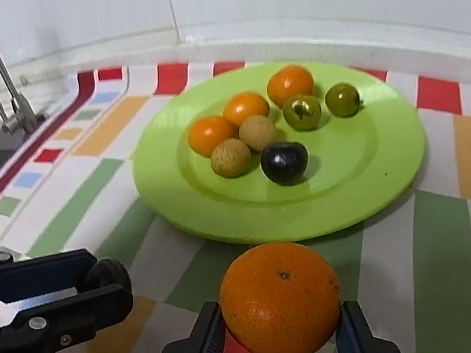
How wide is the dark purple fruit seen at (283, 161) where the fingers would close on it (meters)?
0.030 meters.
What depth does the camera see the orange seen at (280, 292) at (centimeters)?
10.4 centimeters.
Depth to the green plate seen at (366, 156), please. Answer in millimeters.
243 millimeters.
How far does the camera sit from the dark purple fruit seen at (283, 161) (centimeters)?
22.2 centimeters.
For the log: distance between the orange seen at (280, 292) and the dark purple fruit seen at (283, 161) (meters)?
0.131 meters.
